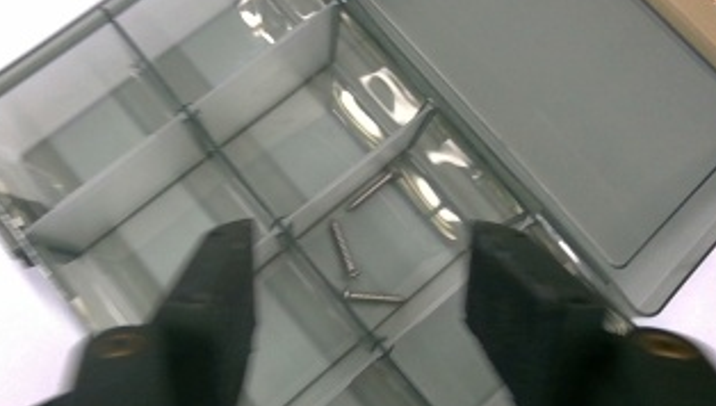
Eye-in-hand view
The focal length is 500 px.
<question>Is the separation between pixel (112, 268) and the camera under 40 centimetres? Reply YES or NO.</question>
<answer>YES</answer>
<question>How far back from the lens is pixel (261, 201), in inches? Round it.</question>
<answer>8 inches</answer>
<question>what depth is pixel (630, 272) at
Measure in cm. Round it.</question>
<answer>18 centimetres</answer>
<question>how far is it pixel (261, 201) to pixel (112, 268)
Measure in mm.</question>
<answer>62 millimetres</answer>
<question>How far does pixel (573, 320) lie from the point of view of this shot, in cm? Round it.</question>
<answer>7 centimetres</answer>
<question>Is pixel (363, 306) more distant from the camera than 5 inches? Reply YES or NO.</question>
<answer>YES</answer>
